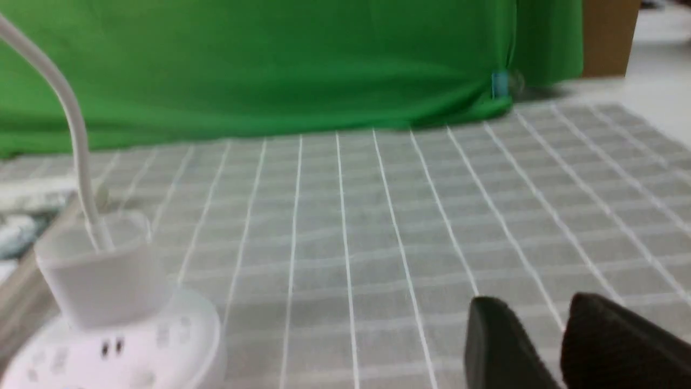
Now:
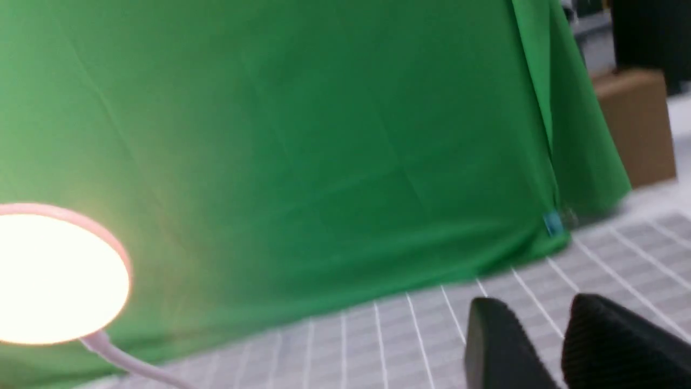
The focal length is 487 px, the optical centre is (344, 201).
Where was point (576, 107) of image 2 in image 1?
out of view
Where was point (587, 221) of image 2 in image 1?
[531, 97]
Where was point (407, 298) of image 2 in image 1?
[335, 136]
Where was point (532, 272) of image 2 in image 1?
[465, 131]
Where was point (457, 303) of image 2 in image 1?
[385, 147]
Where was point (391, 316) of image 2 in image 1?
[314, 148]
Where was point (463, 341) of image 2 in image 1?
[383, 177]
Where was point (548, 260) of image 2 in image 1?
[484, 124]
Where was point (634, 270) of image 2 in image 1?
[564, 143]
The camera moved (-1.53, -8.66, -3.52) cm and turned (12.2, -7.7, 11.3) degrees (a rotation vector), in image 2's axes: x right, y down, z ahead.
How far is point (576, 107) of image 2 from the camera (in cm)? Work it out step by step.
In image 1: out of view, so can't triangulate
Depth by eye: about 62.5 cm
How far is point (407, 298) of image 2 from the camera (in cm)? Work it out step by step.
In image 1: (335, 136)
Lens distortion: small
Corrected for the turn = (335, 136) rotated by (-12.2, 7.7, -11.3) degrees = (398, 236)
Shift in y = 236 - 298 = -62 px
Pixels from centre = 236 - 201 = 35 px
Depth = (focal length * move down - pixels from centre * move ahead) / shift = (487 * (-8.66) - 35 * (-3.52)) / (-62) = (-4217.42 - (-123.2)) / (-62) = -4094.22 / (-62) = 66.0 cm
